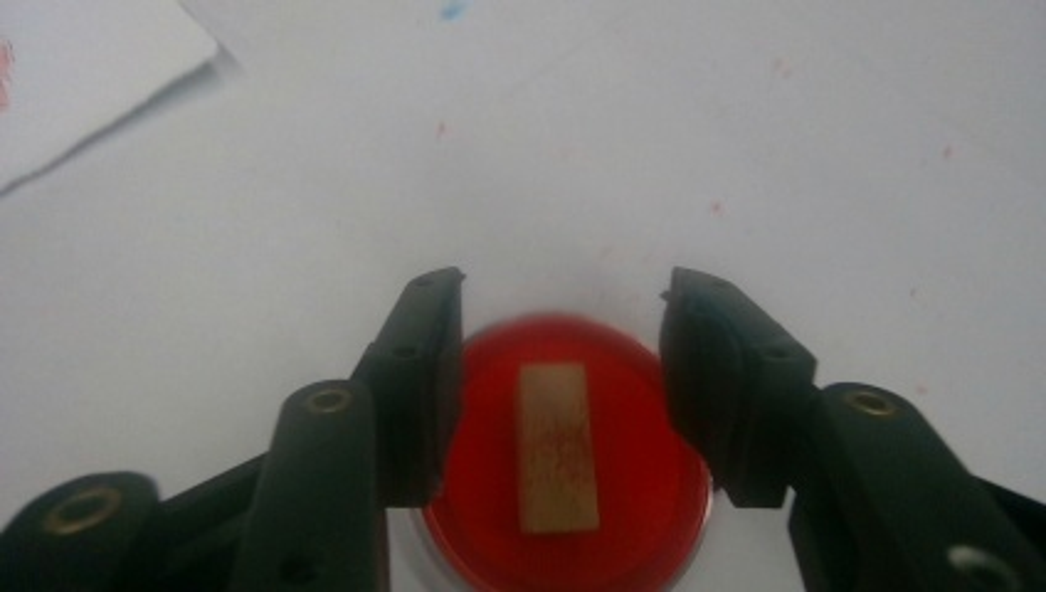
Prompt: How wide is the tan stamp block where the fingers would close on it, in inches? Digits only.
Response: 0.6

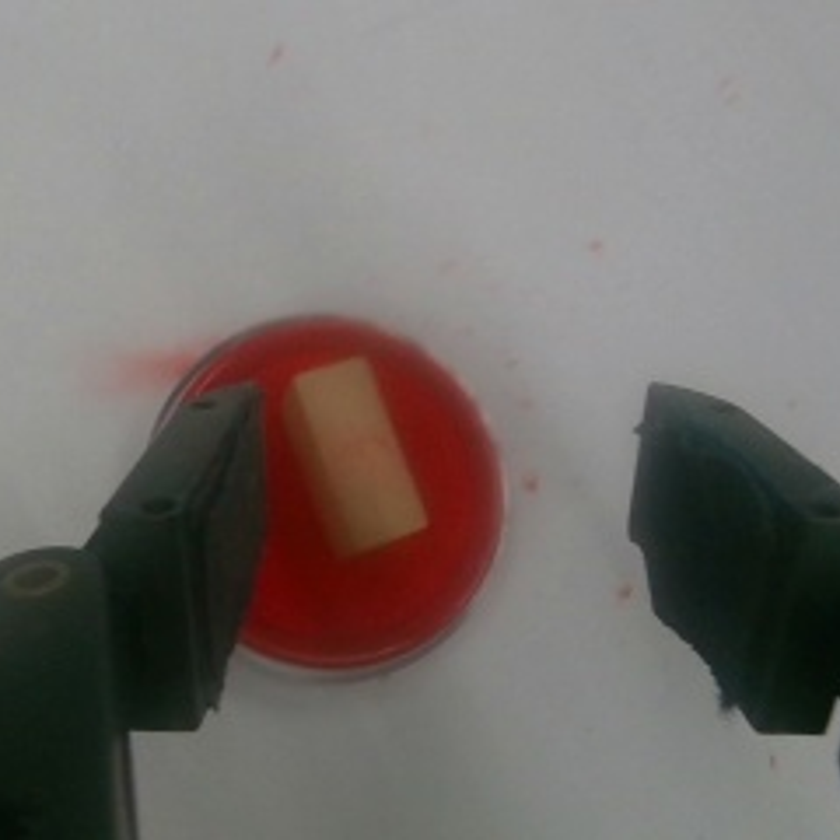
Prompt: How wide is the small tan block where the fingers would close on it, in inches? Digits only.
Response: 0.7

